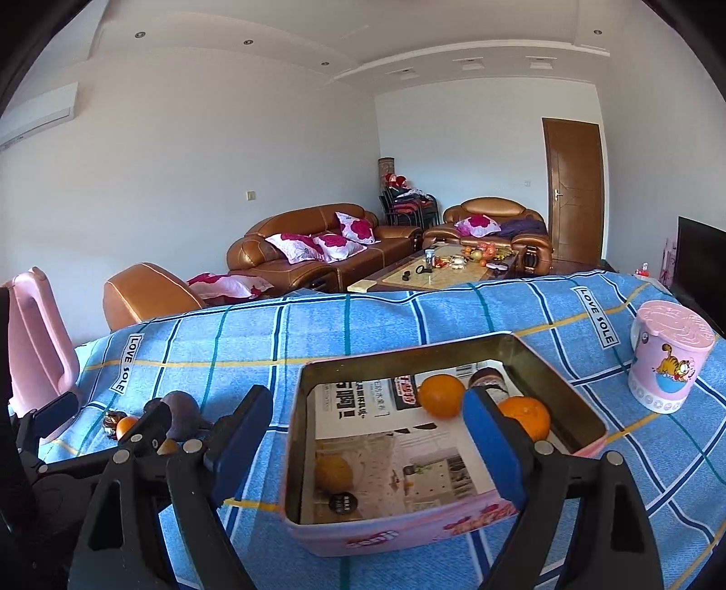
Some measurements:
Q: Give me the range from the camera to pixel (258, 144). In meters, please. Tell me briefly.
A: Pixel (258, 144) appears at a camera distance of 2.31 meters.
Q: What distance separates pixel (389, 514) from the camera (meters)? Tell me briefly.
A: The z-distance from the camera to pixel (389, 514) is 0.14 meters.
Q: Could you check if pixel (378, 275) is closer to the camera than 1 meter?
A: no
